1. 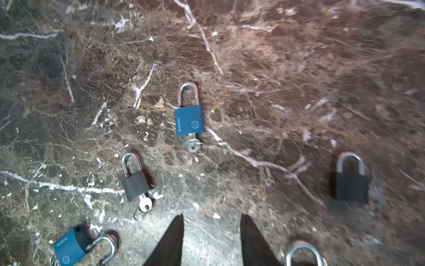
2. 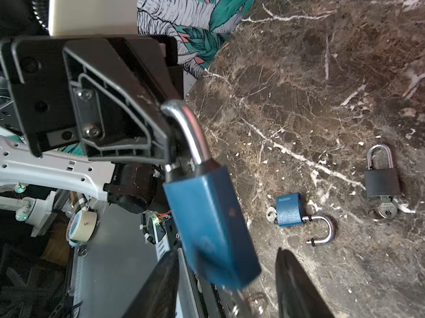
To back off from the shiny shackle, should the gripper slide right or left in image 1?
right

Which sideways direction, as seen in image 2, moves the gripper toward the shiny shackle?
right

